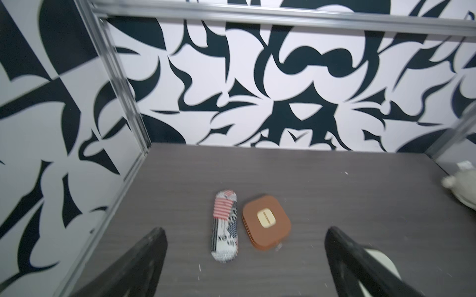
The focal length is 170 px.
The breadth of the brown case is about 11 cm.
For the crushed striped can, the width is 6 cm.
